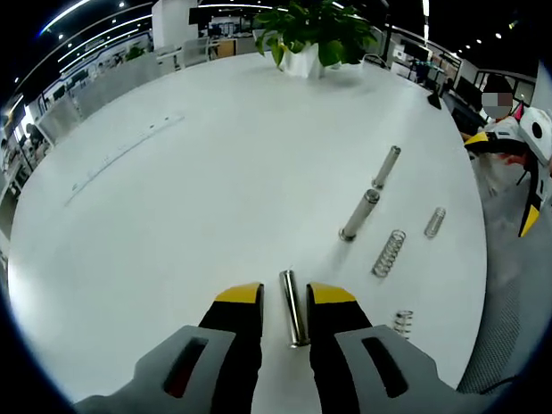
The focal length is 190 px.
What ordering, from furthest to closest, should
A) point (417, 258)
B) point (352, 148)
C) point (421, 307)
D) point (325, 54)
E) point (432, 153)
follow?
point (325, 54), point (432, 153), point (352, 148), point (417, 258), point (421, 307)

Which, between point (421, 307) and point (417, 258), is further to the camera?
point (417, 258)

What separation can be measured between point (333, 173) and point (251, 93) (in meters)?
0.30

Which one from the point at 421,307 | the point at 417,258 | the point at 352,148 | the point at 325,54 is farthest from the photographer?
the point at 325,54

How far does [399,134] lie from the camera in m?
0.31

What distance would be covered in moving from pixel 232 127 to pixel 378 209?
242 mm

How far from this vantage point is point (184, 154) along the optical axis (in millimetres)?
233

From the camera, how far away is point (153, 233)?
160 mm

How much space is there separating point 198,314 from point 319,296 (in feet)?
0.32

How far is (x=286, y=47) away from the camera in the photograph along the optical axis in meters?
0.41

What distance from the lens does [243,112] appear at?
0.31 metres

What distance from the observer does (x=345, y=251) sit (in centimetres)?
15.9

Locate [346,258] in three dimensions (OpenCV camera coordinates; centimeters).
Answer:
(6.2, 4.5, 15.4)

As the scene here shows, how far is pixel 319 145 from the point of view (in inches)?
9.95

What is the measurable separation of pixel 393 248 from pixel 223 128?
28.7cm

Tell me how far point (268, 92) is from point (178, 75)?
53.4cm

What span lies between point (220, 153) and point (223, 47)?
4440 mm

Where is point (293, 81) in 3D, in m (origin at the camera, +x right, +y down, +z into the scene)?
(0.049, -0.359, 0.454)

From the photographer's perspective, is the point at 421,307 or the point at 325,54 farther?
the point at 325,54

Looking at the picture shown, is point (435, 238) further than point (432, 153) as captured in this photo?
No

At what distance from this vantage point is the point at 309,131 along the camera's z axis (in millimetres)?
276

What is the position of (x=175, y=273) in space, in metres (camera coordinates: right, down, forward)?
(-0.087, 0.057, 0.139)

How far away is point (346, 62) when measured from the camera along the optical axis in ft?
1.48
